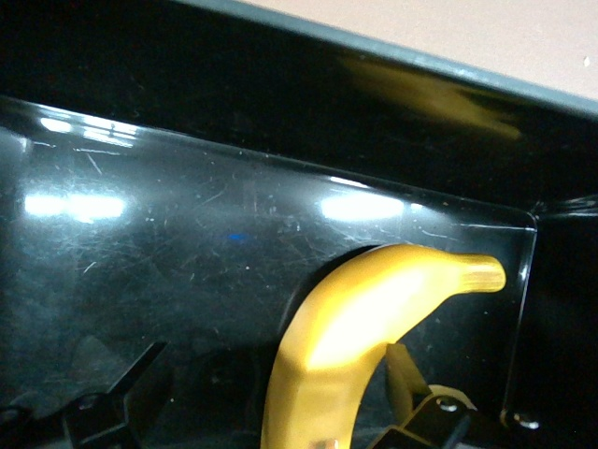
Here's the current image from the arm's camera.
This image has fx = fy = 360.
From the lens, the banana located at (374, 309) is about 0.141 m away.
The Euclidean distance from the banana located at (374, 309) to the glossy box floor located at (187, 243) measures 0.089 m.
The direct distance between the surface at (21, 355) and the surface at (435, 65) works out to 0.195 m.
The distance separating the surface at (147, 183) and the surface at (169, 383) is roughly 0.087 m.
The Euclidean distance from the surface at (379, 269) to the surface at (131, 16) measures 0.117 m.
